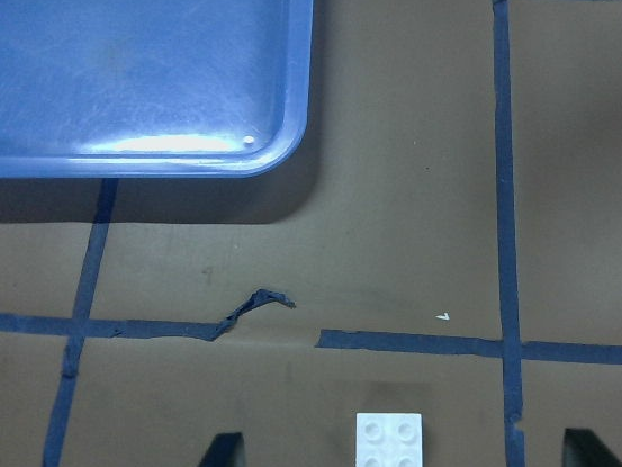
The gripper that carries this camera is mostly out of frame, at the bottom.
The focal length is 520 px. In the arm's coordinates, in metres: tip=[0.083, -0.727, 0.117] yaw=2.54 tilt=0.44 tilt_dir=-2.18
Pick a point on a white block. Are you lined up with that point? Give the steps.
White block: at (388, 438)
Where the gripper would land: (389, 446)
Error right in the image: about -0.001 m
Error up in the image: about 0.004 m
Image right, in the arm's axes = (cos(yaw), sin(yaw)) = (cos(2.54), sin(2.54)) = (-0.824, 0.566)
Image up, in the arm's axes = (-sin(yaw), cos(yaw)) = (-0.566, -0.824)
Move = error right * image right + error up * image up = -0.001 * (-0.824, 0.566) + 0.004 * (-0.566, -0.824) = (-0.001, -0.004) m
Target = tip + move = (0.083, -0.727) + (-0.001, -0.004) = (0.082, -0.731) m
Length of the move = sqrt((-0.001)^2 + (-0.004)^2) = 0.004 m
Lined up (within 0.02 m)? 0.004 < 0.02, so yes
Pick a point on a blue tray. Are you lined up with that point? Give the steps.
Blue tray: at (128, 80)
Where the gripper would land: (389, 446)
Error right in the image: about -0.161 m
Error up in the image: about 0.226 m
Image right, in the arm's axes = (cos(yaw), sin(yaw)) = (cos(2.54), sin(2.54)) = (-0.824, 0.566)
Image up, in the arm's axes = (-sin(yaw), cos(yaw)) = (-0.566, -0.824)
Move = error right * image right + error up * image up = -0.161 * (-0.824, 0.566) + 0.226 * (-0.566, -0.824) = (0.005, -0.277) m
Target = tip + move = (0.083, -0.727) + (0.005, -0.277) = (0.088, -1.004) m
Length of the move = sqrt(0.005^2 + (-0.277)^2) = 0.277 m
Lined up (within 0.02 m)? 0.277 >= 0.02, so no
